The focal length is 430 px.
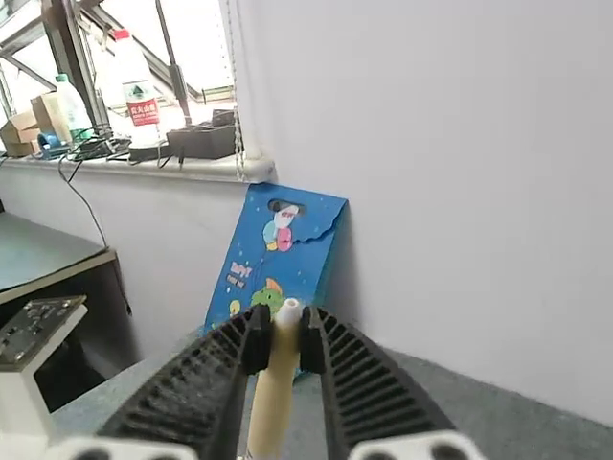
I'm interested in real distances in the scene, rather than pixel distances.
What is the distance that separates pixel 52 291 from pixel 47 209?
0.395 metres

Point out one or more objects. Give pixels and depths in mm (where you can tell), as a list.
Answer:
- wall [402, 220]: 532 mm
- pen [276, 384]

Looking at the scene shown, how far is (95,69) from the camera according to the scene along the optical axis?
1457 mm

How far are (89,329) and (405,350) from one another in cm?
133.1

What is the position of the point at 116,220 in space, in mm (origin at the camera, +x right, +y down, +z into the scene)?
(-510, -25, 1109)

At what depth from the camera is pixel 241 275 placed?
0.651 m

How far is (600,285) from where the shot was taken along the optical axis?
0.409 meters

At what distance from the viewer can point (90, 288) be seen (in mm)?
1389

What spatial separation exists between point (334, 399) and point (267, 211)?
56.9 centimetres

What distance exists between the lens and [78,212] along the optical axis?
127.9 centimetres

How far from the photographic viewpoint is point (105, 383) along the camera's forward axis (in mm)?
635

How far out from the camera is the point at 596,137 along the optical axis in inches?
14.77

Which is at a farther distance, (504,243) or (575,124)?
(504,243)

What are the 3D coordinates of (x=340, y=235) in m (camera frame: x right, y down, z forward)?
(0.034, 0.007, 0.592)

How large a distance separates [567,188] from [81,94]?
151.0 cm

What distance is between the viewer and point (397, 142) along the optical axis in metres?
0.505

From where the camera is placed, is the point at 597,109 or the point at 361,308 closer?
the point at 597,109

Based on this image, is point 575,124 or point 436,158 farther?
point 436,158
